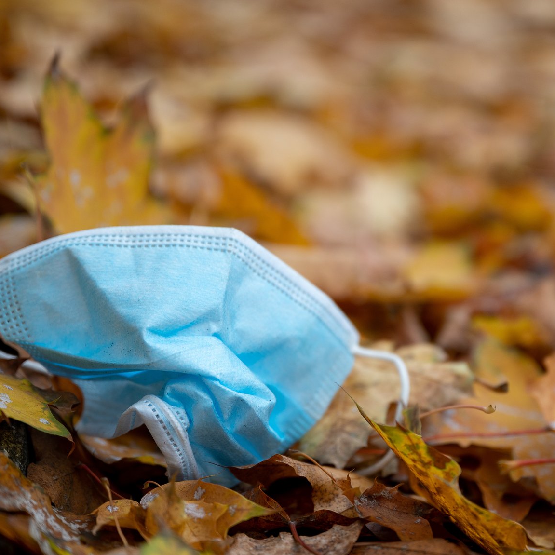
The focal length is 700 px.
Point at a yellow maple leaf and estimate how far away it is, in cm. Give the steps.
Location: (95, 161)
Endpoints: (54, 62), (119, 224)
Size in pixels = sqrt((119 - 54)**2 + (224 - 62)**2) = 175 px
True size ~ 8.4 cm
Distance = focal length * true size / size in pixels = 700 * 8.4 / 175 = 33.6 cm
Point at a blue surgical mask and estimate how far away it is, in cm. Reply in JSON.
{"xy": [179, 338], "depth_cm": 26.4}
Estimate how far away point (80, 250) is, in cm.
26.8
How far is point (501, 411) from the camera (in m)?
0.318
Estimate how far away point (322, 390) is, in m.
0.303
